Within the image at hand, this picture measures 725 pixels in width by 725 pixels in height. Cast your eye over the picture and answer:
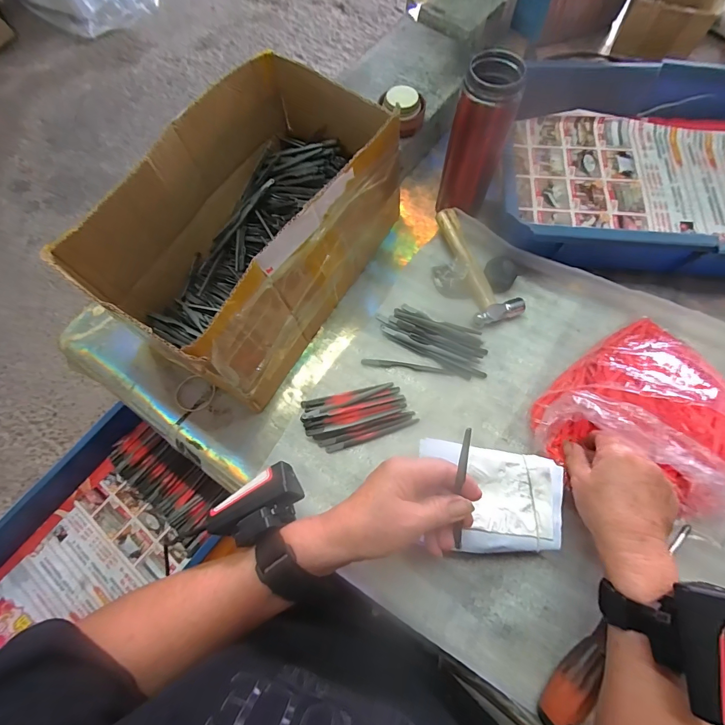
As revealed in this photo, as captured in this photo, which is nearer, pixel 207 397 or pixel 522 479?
pixel 522 479

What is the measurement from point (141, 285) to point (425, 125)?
40.7 centimetres

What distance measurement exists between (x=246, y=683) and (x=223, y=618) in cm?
4.7

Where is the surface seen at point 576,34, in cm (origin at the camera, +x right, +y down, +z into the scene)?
(36.6, -56.1, 63.9)

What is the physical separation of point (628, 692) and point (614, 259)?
0.434 meters

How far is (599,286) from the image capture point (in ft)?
1.458

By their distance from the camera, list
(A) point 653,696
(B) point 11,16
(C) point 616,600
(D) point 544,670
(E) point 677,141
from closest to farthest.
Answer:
(A) point 653,696, (C) point 616,600, (D) point 544,670, (E) point 677,141, (B) point 11,16

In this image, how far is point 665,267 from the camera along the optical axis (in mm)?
444

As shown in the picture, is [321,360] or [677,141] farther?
[677,141]

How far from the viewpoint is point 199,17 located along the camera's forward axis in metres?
1.495

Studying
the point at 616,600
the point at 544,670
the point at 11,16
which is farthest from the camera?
the point at 11,16

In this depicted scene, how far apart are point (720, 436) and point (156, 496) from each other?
2.453 feet

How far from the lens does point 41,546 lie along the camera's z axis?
0.623 metres

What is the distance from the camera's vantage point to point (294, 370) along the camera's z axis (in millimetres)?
433

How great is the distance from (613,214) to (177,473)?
0.772 metres

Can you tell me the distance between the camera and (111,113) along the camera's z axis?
1.304 metres

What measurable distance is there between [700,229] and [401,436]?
0.479m

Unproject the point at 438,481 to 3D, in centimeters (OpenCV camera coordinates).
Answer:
(5.8, 9.1, 28.7)

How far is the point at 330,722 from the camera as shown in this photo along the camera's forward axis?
0.687ft

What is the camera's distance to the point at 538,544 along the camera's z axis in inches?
12.81

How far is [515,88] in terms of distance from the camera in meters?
0.338

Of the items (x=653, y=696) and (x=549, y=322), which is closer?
(x=653, y=696)

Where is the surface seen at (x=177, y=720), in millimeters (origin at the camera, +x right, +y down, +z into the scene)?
(-90, 175, 182)
